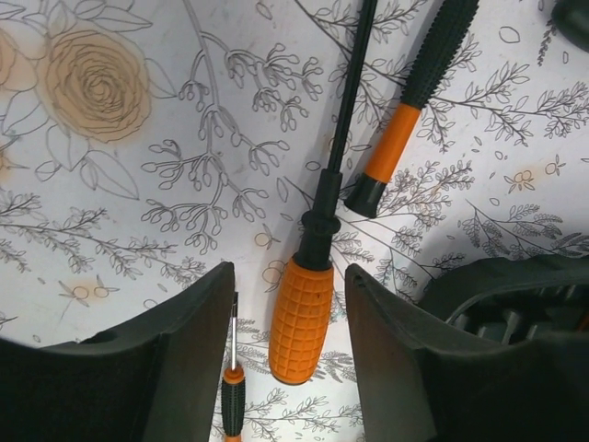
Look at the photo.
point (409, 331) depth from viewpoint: 7.9 cm
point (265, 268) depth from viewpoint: 17.2 cm
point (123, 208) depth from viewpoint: 15.1 cm
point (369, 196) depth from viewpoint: 15.1 cm
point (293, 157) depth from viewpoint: 15.2 cm
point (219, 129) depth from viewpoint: 14.3 cm
